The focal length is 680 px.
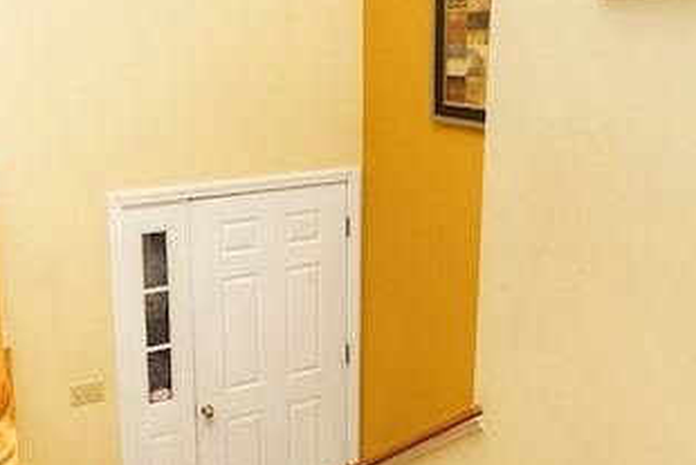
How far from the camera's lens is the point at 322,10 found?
11.0ft

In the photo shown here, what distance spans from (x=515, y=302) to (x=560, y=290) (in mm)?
120

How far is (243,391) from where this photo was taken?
3729mm

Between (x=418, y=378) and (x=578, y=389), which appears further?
(x=418, y=378)

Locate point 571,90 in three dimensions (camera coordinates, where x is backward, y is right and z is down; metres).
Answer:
(-1.10, 0.35, -0.23)

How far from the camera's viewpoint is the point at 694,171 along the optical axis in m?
0.95

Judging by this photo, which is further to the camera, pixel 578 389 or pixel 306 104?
pixel 306 104

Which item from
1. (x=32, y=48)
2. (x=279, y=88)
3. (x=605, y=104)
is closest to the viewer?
(x=605, y=104)

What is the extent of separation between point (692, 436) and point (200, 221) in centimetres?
262

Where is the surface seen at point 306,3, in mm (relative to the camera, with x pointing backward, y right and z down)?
(-3292, -211, -1146)

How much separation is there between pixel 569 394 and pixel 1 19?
2562 millimetres

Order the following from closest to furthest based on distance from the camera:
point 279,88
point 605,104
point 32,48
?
point 605,104 → point 32,48 → point 279,88

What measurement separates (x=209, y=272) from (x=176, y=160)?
2.01 ft

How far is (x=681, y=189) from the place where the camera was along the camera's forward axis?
0.97 m

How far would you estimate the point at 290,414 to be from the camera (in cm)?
390

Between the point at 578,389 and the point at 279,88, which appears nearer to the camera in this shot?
the point at 578,389

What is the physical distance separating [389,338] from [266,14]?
177 cm

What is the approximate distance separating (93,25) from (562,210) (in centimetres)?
238

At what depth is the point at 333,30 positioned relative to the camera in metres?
3.40

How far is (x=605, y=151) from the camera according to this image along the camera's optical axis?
1069 mm

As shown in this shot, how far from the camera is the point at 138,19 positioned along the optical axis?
2909 mm

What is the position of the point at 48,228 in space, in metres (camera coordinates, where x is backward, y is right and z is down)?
(-2.97, -1.36, -0.02)

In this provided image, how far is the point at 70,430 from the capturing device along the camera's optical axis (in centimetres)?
329
